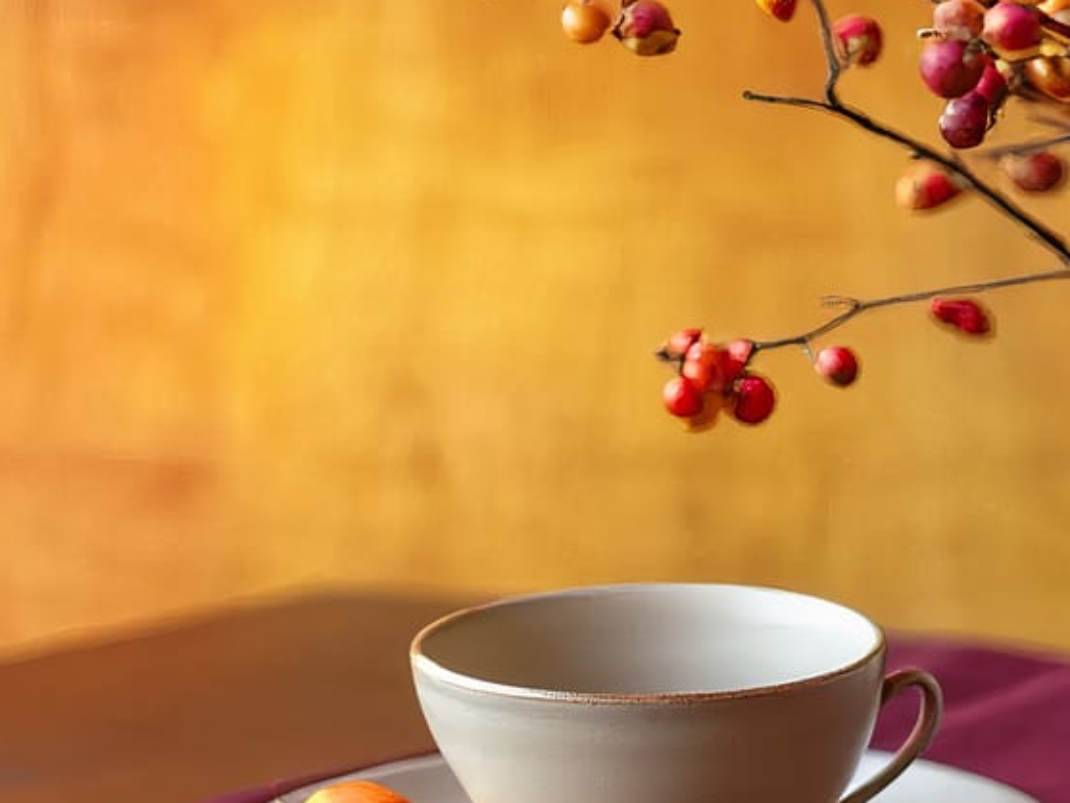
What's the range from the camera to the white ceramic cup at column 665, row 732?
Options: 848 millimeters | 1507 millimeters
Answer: 848 millimeters
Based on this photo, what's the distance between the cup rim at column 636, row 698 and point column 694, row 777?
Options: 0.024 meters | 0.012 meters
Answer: 0.024 meters
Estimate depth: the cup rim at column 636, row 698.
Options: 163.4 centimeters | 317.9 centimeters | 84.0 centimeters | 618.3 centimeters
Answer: 84.0 centimeters
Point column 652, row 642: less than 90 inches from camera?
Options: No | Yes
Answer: Yes
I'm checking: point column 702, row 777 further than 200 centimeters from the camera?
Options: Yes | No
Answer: No
